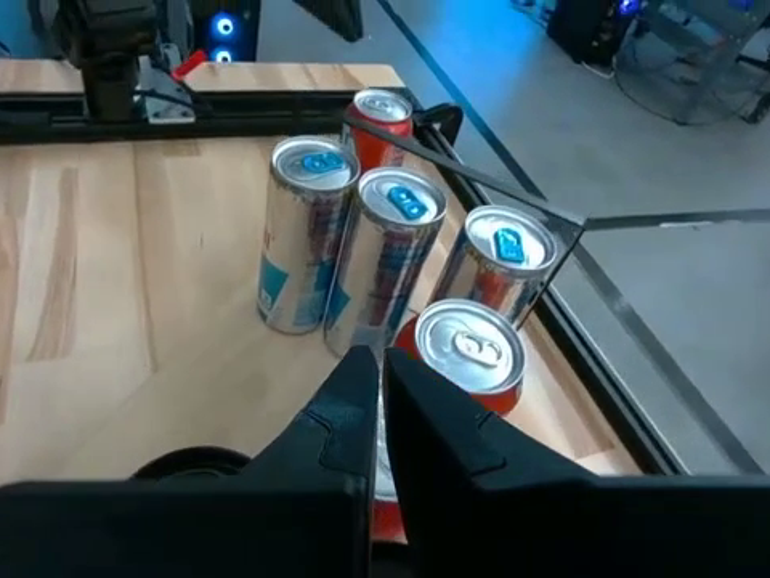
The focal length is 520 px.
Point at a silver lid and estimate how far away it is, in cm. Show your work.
Location: (466, 337)
Endpoints: (422, 312), (521, 378)
Size in the image = √((521 − 422)² + (378 − 312)²) = 119 px
Actual size ≈ 5.5 cm
Depth = focal length × actual size ÷ size in the image = 520 × 5.5 ÷ 119 = 24.0 cm
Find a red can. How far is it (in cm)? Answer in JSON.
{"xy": [380, 106], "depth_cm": 47.6}
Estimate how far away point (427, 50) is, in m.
3.05
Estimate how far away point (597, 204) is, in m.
2.24
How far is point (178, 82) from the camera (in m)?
0.62
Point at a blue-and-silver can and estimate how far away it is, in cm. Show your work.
Location: (398, 211)
Endpoints: (343, 253), (418, 276)
Size in the image = √((418 − 343)² + (276 − 253)²) = 78 px
Actual size ≈ 4.7 cm
Depth = focal length × actual size ÷ size in the image = 520 × 4.7 ÷ 78 = 31.3 cm
